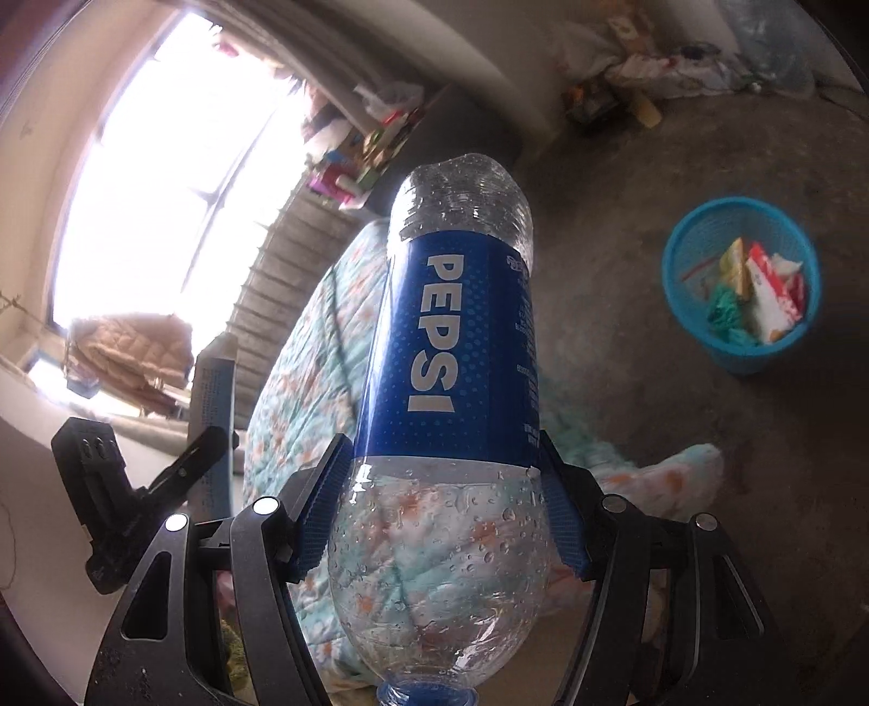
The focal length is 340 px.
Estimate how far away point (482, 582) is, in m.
0.071
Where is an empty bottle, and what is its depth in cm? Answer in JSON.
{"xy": [451, 380], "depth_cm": 9.0}
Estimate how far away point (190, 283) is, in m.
1.827
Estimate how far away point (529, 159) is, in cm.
104.5
